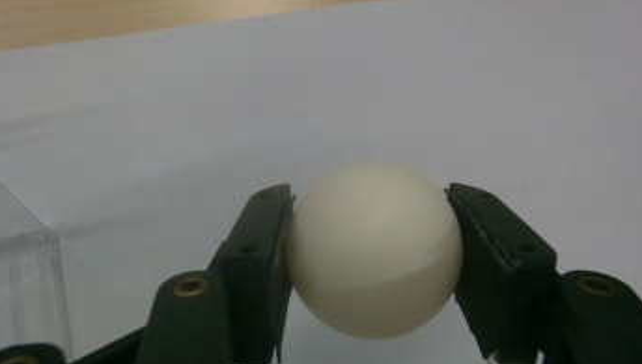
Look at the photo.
- the spot at pixel [586, 256] depth from viewpoint: 21 cm
- extra depth of the spot at pixel [497, 127] over the spot at pixel [4, 316]: 8 cm
- the spot at pixel [340, 32] depth (from camera): 26 cm
- the spot at pixel [586, 256] distance from the spot at pixel [340, 131]: 15 cm
- 3D distance between the spot at pixel [484, 183] and the spot at pixel [340, 32]: 13 cm
- depth reading for the spot at pixel [484, 183]: 22 cm
- sensor-to-spot at pixel [340, 131] distance: 22 cm
- the spot at pixel [452, 172] camera range: 22 cm
